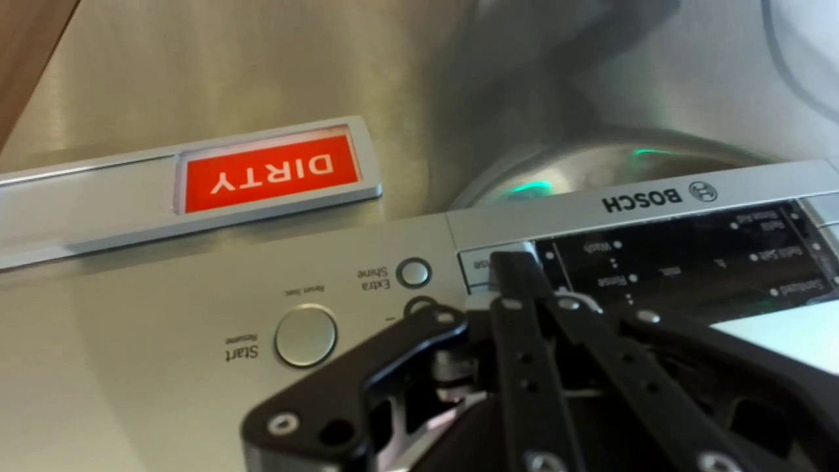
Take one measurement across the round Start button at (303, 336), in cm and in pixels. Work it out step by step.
Actual span ~ 2.2 cm
Edge pixels: (274, 336), (337, 336)
Span in the image = 337 - 274 = 63 px
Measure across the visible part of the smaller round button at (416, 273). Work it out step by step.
Actual span ~ 1.3 cm
Edge pixels: (396, 273), (431, 273)
Span in the image = 431 - 396 = 35 px
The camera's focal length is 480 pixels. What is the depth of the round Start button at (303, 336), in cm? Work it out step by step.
Depth = focal length * actual span / span in the image = 480 * 2.2 / 63 = 16.8 cm
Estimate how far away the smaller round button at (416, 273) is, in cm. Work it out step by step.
Depth = focal length * actual span / span in the image = 480 * 1.3 / 35 = 17.8 cm
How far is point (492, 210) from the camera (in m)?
0.199
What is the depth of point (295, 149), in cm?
23.0
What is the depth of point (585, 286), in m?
0.181
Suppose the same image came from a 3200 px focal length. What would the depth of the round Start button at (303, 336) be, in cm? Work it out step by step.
Depth = focal length * actual span / span in the image = 3200 * 2.2 / 63 = 111.7 cm
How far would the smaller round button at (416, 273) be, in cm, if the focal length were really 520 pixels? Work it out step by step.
Depth = focal length * actual span / span in the image = 520 * 1.3 / 35 = 19.3 cm
